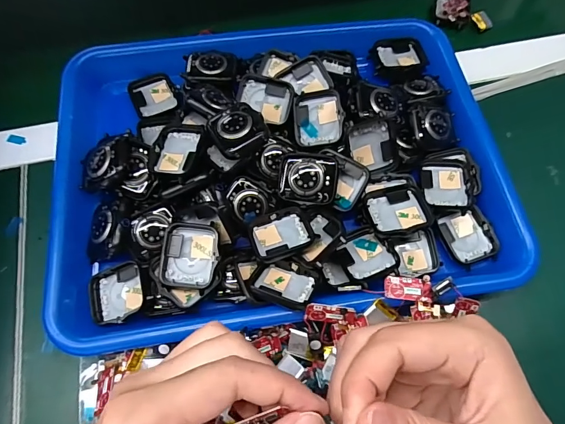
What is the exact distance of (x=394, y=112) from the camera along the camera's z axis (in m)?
0.292

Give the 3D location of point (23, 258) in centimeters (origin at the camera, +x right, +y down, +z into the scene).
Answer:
(-19.8, 3.6, 29.3)

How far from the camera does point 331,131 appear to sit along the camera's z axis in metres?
0.289

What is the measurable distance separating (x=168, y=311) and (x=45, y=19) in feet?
2.526

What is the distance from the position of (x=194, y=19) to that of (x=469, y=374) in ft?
3.592

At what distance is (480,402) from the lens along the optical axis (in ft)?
0.502

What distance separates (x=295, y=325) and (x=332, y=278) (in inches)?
1.60

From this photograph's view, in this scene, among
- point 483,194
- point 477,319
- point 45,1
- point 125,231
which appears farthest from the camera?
point 45,1

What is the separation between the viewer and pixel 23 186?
1.034 ft

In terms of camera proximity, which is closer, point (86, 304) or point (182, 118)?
point (86, 304)

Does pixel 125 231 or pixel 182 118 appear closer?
pixel 125 231

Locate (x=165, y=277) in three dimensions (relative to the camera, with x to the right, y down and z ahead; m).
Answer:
(-0.076, 0.042, 0.249)

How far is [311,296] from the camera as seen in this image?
0.241 meters

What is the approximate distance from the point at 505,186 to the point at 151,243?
25.8cm

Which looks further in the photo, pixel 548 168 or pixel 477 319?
pixel 548 168

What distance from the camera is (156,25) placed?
0.964 metres

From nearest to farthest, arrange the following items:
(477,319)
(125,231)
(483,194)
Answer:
1. (477,319)
2. (125,231)
3. (483,194)

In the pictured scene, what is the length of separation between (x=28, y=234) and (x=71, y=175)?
72 mm

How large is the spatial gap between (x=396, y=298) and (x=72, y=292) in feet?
0.687

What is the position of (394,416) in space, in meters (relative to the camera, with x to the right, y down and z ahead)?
(0.041, 0.075, 0.141)

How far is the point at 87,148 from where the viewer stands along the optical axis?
296 millimetres

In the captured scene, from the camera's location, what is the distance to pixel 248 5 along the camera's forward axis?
109.9 cm

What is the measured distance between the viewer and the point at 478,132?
0.983 feet
